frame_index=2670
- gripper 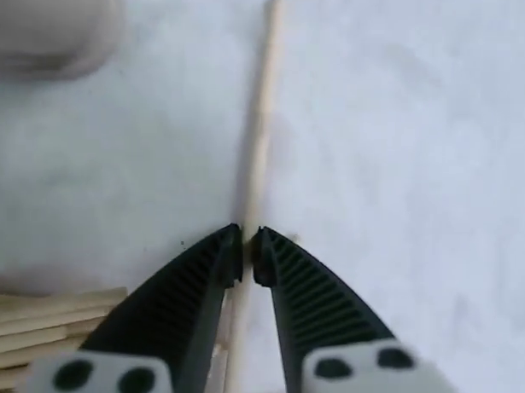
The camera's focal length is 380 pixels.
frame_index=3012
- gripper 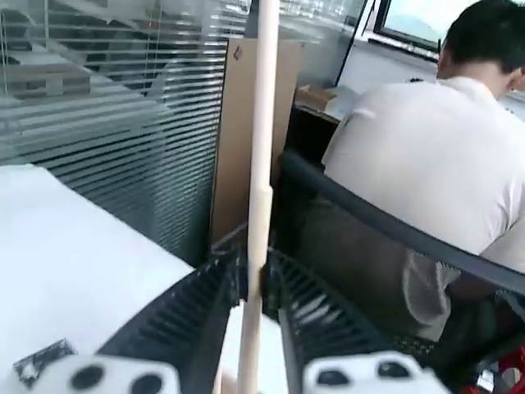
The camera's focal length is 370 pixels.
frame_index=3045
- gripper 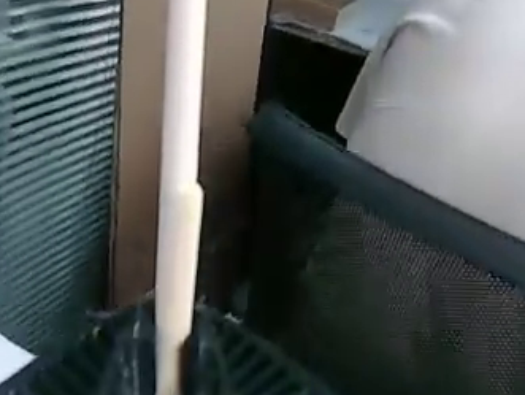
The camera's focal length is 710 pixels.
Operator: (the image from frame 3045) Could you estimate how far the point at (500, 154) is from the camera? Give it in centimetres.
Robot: 66.2 cm.
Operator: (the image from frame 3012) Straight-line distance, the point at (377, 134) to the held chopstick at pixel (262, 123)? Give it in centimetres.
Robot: 66.8 cm.
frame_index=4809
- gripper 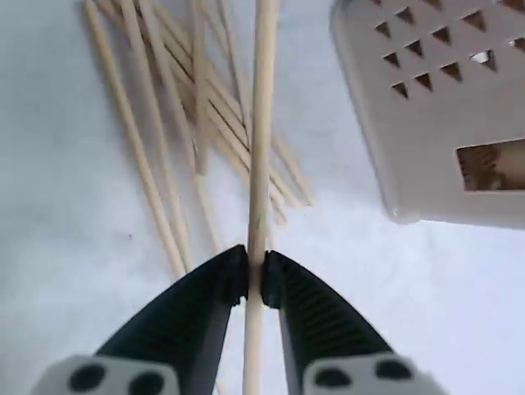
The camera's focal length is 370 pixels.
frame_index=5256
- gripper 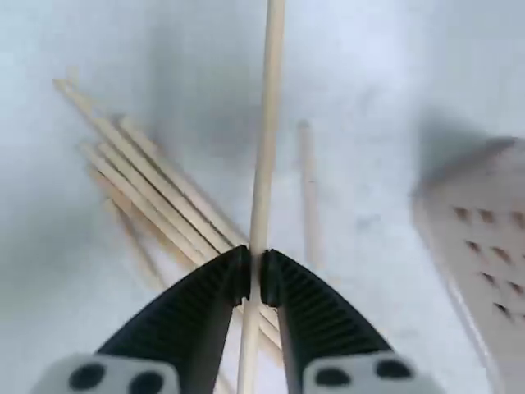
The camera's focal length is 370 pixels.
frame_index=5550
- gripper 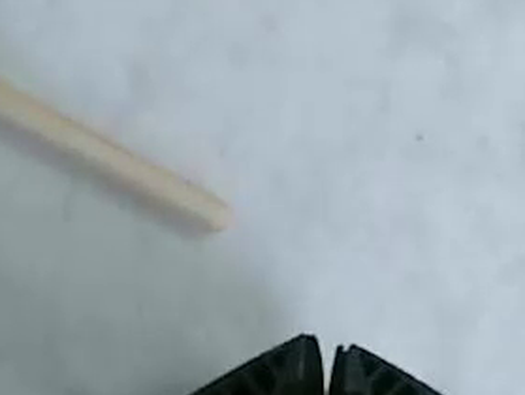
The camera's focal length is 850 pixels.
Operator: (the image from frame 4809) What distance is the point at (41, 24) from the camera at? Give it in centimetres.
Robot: 16.1 cm.
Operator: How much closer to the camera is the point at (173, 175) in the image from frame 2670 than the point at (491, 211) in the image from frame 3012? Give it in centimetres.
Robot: 53.8 cm.
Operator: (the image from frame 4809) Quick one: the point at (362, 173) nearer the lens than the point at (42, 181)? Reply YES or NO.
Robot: NO.
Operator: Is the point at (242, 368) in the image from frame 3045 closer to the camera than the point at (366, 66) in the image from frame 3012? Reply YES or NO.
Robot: YES.
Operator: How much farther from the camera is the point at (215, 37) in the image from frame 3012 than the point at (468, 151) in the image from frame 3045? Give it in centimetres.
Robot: 40.9 cm.
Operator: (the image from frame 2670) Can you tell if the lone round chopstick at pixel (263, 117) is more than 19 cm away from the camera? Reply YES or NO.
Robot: NO.
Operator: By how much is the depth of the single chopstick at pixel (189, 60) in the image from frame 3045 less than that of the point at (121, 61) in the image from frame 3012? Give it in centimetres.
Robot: 72.5 cm.
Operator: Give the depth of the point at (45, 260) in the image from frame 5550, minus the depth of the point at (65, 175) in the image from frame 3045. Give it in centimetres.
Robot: -97.8 cm.
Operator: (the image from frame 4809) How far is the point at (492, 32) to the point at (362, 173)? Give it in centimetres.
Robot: 11.2 cm.
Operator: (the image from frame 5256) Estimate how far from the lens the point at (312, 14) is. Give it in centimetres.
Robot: 18.0 cm.
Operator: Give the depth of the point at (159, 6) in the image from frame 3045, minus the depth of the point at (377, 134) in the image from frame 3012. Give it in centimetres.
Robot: 37.5 cm.
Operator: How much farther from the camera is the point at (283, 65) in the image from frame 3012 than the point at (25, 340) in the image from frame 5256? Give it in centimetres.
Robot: 123.7 cm.
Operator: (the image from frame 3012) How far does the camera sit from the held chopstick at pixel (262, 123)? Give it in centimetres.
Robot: 12.1 cm.
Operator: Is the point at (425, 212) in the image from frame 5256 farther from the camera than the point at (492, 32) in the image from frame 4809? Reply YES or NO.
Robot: YES.
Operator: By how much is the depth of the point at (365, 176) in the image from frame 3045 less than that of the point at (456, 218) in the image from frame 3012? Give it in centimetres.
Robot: 19.1 cm.
